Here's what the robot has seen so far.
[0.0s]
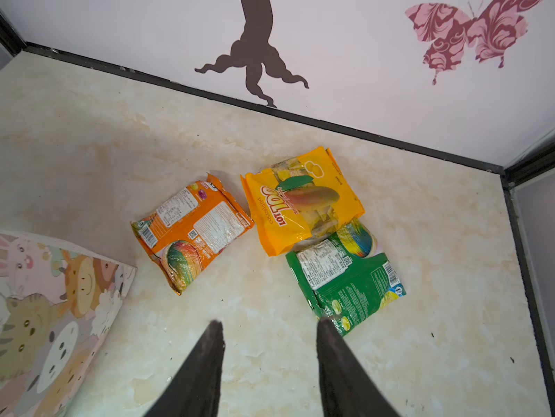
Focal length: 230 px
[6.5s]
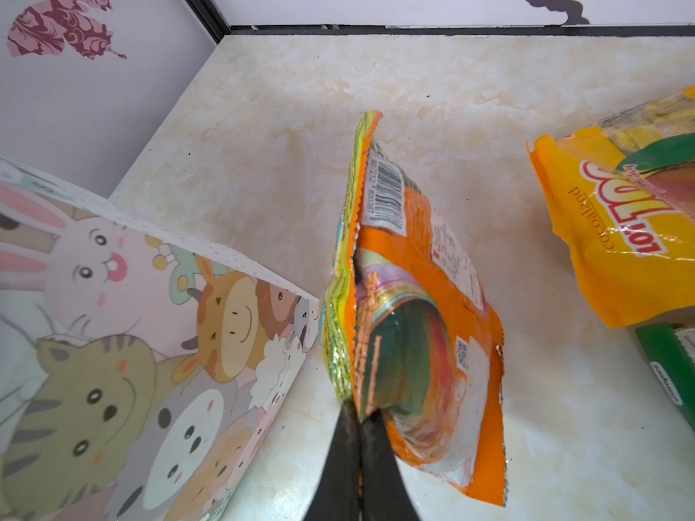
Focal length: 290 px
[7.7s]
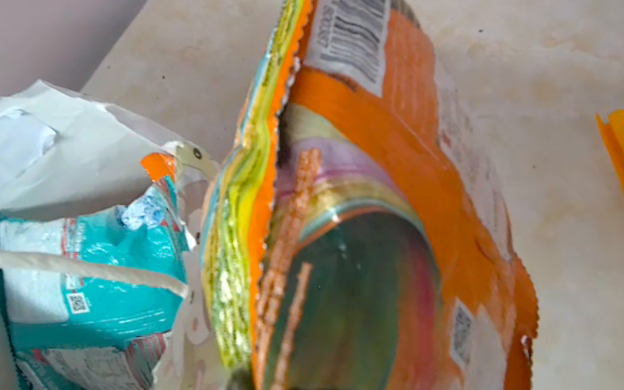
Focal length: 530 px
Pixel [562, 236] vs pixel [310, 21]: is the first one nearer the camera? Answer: Nope
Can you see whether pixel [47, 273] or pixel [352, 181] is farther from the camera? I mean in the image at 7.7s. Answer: That would be pixel [47, 273].
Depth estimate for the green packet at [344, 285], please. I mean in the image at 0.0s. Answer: 13.8 in, roughly.
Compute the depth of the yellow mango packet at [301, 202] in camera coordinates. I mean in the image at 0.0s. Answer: That's 14.3 in.
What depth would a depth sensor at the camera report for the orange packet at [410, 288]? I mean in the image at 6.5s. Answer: About 4.0 in from the camera.
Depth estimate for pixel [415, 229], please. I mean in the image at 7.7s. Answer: Pixel [415, 229] sits about 4.3 in away.
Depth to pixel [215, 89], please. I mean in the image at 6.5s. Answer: Around 20.3 in.
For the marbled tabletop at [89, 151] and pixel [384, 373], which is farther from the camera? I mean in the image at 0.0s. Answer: Looks like the marbled tabletop at [89, 151].
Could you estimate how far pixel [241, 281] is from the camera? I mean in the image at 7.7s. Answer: That's 3.6 in.
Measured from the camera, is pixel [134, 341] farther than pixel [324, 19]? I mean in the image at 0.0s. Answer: Nope
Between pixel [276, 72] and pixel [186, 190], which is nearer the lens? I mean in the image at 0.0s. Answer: Looks like pixel [186, 190].
